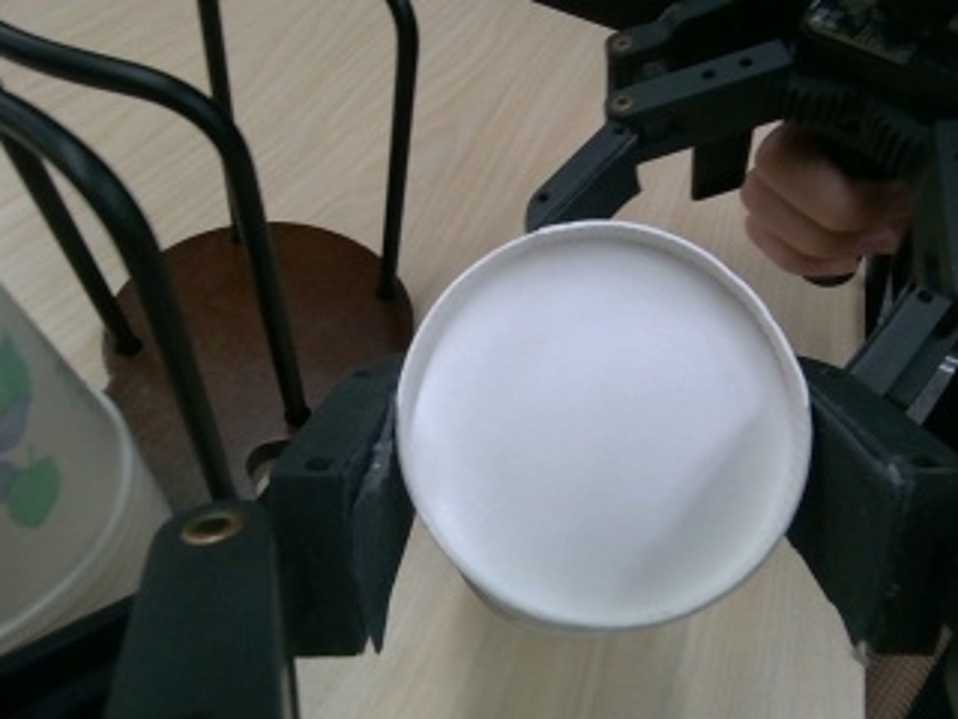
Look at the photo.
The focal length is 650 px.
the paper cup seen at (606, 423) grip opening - 5.0 cm.
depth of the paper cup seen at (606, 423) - 8.2 cm.
